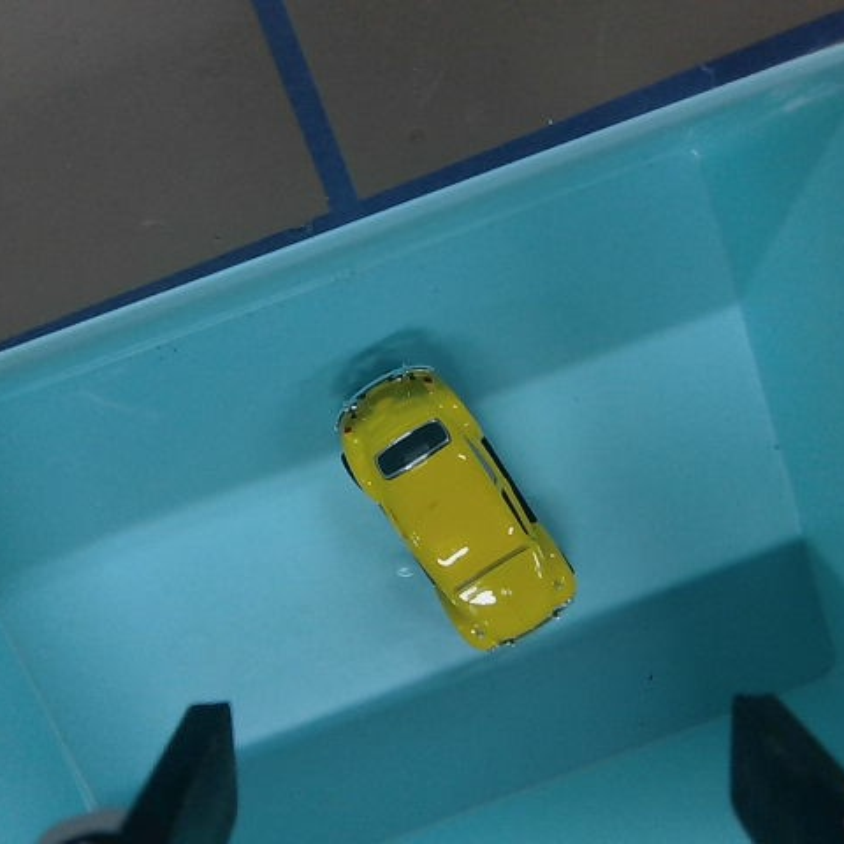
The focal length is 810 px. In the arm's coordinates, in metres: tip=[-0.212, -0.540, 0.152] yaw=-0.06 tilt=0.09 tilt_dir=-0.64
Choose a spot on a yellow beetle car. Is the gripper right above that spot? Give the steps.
Yellow beetle car: pixel (419, 456)
Where the gripper would land: (427, 545)
Offset right in the picture ~ -0.003 m
Offset up in the picture ~ 0.032 m
Picture right, in the arm's axes = (cos(yaw), sin(yaw)) = (cos(-0.06), sin(-0.06)) = (0.998, -0.060)
Picture up, in the arm's axes = (-sin(yaw), cos(yaw)) = (0.060, 0.998)
Move = offset right * picture right + offset up * picture up = -0.003 * (0.998, -0.060) + 0.032 * (0.060, 0.998) = (-0.001, 0.032) m
Target = tip + move = (-0.212, -0.540) + (-0.001, 0.032) = (-0.213, -0.508) m
Length of the move = sqrt((-0.001)**2 + 0.032**2) = 0.032 m
Lined up (within 0.02 m)? 0.032 >= 0.02, so no
